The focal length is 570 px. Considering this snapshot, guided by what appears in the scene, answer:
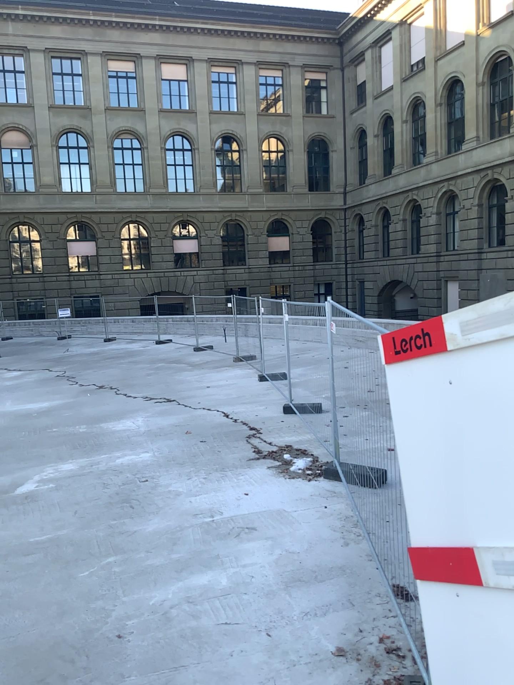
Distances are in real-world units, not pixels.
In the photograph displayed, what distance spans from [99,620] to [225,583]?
93 cm

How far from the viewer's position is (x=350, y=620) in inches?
150

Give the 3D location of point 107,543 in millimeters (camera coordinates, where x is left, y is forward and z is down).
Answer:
(1283, 4883, 1796)

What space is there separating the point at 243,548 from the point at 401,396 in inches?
105

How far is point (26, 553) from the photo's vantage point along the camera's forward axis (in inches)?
186

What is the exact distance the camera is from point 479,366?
2182mm

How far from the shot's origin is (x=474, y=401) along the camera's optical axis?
221cm

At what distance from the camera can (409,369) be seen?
259 cm

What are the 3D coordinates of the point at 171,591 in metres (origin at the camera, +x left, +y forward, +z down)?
(0.62, 4.18, 1.89)

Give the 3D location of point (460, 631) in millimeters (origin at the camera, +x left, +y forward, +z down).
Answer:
(-852, 2359, 1236)

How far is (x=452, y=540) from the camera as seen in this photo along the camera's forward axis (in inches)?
93.1

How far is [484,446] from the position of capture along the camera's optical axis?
2170mm

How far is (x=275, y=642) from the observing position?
3.62 meters

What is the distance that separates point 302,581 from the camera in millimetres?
4266
